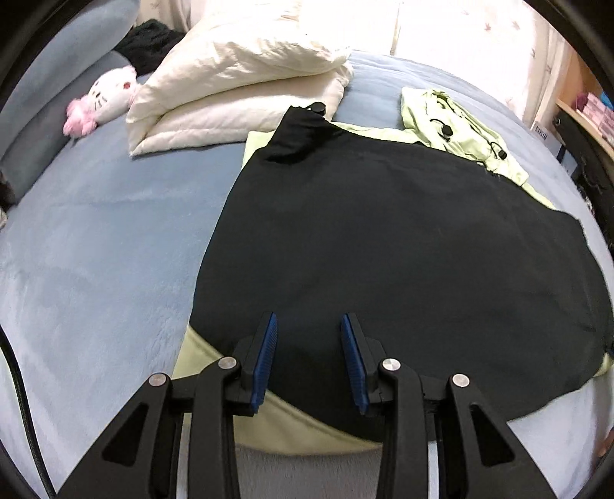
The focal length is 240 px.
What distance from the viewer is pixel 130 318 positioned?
0.385ft

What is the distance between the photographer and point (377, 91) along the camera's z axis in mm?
329

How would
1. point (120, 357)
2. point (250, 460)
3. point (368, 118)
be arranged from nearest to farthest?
point (250, 460) < point (120, 357) < point (368, 118)

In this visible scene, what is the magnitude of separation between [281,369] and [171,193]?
6.79 inches

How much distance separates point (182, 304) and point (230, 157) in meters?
0.151

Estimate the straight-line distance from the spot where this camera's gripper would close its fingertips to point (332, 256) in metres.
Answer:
0.040

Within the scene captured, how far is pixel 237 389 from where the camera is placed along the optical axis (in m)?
0.068

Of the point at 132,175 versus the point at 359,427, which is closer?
the point at 359,427

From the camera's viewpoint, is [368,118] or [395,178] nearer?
[395,178]

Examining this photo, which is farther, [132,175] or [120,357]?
[132,175]

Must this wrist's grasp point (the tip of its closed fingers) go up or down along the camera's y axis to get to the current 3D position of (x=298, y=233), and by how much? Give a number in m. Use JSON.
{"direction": "up", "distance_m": 0.051}

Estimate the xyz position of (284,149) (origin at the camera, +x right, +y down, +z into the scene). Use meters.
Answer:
(-0.018, -0.094, 0.183)

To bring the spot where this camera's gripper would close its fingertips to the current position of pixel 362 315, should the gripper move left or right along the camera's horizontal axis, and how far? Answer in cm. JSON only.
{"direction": "right", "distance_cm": 2.9}

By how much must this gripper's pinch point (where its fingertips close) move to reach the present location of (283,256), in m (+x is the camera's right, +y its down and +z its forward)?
(-0.012, -0.037, 0.004)

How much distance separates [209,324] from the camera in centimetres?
11.0

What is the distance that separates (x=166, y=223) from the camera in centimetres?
16.1

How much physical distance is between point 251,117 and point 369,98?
227mm

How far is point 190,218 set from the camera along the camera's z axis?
0.543 ft

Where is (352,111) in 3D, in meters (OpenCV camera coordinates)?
(0.064, -0.202, 0.270)

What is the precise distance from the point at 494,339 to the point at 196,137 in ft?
1.020

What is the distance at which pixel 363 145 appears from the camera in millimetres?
198

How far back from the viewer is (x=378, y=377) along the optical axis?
72 millimetres

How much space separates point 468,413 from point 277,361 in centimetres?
8.4

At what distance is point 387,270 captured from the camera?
13.0 cm

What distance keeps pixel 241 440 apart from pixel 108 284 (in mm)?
138

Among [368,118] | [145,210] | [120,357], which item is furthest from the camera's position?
[368,118]

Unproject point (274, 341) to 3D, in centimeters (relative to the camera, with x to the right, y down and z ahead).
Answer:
(-1.4, 3.7, 10.3)
